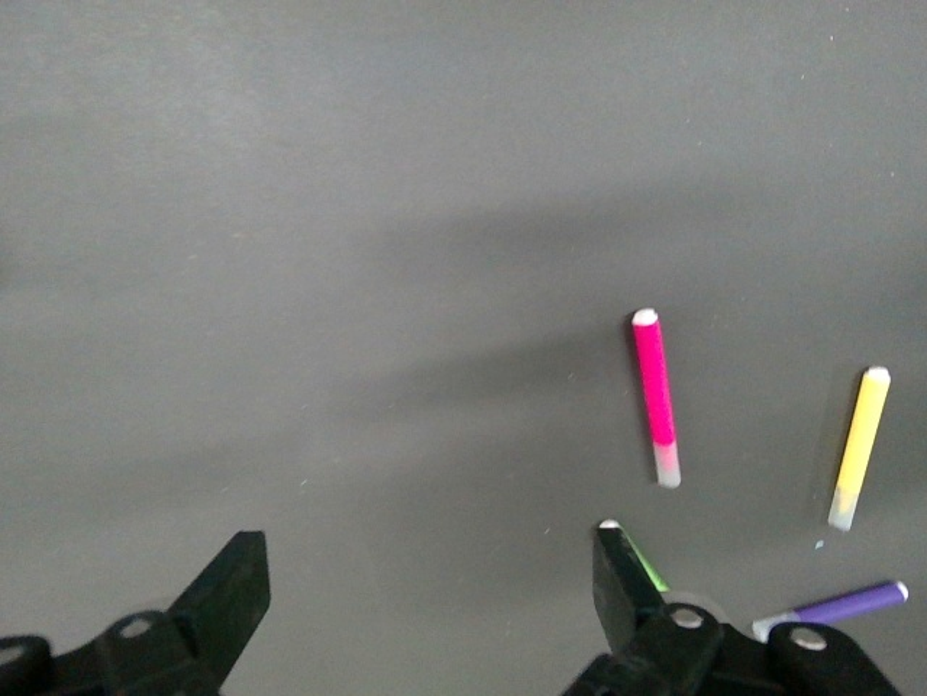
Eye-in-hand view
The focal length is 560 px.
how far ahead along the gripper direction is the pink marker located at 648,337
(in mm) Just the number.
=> 194
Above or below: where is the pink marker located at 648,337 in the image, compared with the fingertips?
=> above
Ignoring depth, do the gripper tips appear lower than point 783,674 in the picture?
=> no
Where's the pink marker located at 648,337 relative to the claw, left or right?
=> right
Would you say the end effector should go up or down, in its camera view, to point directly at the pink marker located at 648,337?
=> up
